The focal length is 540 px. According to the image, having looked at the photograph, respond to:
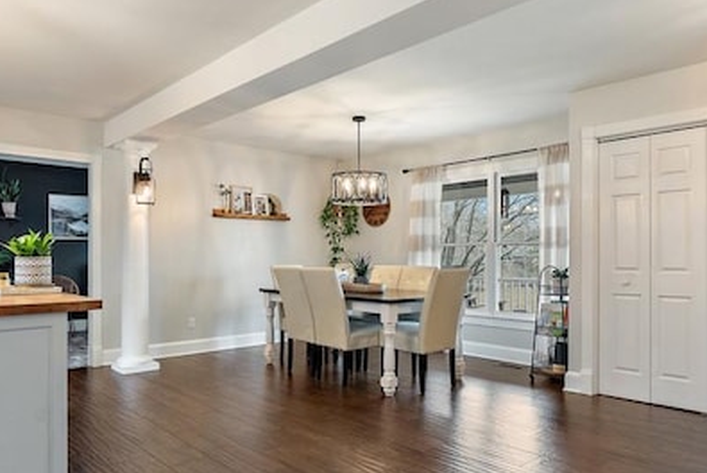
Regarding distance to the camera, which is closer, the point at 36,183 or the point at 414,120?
the point at 414,120

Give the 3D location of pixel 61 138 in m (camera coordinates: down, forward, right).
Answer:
(-0.93, 5.18, -2.81)

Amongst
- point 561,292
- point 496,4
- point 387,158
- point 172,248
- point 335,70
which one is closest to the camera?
point 496,4

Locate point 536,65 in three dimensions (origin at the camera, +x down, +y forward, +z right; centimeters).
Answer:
(-119, 390, 127)

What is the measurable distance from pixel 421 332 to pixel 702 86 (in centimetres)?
264

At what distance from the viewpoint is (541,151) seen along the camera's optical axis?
548cm

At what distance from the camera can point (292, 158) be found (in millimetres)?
7111

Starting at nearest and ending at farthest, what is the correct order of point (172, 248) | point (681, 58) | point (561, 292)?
point (681, 58), point (561, 292), point (172, 248)

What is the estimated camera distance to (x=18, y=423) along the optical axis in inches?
76.6

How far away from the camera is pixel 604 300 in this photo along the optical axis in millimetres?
4365

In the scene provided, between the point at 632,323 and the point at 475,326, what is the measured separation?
2023mm

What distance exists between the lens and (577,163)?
451cm

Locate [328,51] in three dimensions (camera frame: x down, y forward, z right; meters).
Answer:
(-0.98, 2.92, -0.14)

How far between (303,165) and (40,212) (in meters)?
3.44

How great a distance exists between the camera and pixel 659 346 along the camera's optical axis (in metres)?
4.08

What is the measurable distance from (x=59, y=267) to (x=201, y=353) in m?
2.54

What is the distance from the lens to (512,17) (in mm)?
3110

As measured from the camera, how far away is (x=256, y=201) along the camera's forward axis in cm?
672

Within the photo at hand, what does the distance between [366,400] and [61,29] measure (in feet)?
10.5

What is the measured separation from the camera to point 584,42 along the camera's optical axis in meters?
3.48

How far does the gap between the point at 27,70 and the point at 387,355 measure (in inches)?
135

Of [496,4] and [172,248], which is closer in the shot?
[496,4]
